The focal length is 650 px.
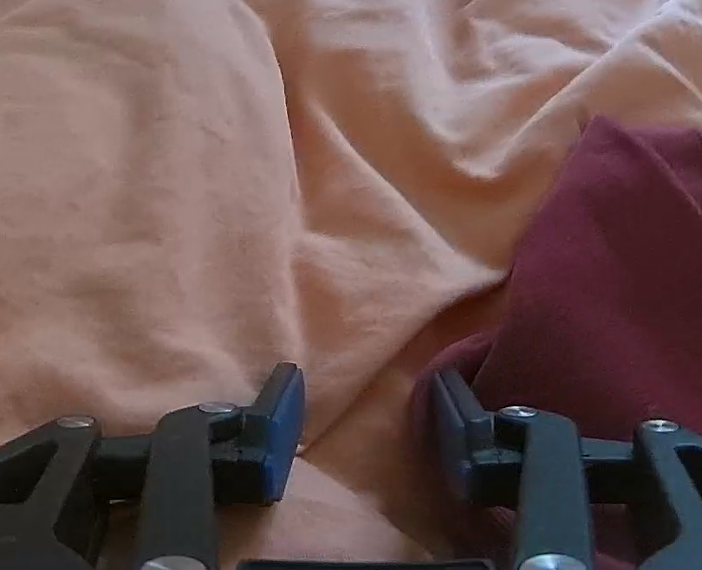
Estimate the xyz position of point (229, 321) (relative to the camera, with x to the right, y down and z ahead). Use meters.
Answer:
(-0.028, 0.009, 0.150)

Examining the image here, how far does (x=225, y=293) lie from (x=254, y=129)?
8.3 centimetres

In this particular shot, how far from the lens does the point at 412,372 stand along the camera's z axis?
0.592 ft

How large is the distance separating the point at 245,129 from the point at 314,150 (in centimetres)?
4.2

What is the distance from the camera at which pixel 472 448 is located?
108 millimetres

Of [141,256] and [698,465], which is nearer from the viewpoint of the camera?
[698,465]

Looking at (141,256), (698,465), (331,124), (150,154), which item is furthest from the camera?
(331,124)

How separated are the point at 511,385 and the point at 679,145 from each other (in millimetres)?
166

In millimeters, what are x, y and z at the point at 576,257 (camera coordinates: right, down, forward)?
(66, -7, 183)

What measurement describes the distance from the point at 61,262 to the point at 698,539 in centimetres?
12.4

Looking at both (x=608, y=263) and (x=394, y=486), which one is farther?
(x=608, y=263)

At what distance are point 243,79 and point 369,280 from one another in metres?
0.093

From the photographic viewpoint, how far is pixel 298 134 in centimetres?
25.4

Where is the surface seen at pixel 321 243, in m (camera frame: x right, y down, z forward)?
(-0.010, -0.013, 0.210)

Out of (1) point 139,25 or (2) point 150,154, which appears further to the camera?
(1) point 139,25

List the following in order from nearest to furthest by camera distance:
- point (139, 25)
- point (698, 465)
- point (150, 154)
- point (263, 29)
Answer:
point (698, 465) < point (150, 154) < point (139, 25) < point (263, 29)

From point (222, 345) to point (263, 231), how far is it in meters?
0.053

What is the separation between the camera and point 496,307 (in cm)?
20.8

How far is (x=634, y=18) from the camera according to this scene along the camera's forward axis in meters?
0.375

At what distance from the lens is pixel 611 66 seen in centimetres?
29.0

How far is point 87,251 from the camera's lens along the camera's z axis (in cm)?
13.3

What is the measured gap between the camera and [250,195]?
0.191 meters

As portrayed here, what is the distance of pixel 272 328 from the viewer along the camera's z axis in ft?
0.532
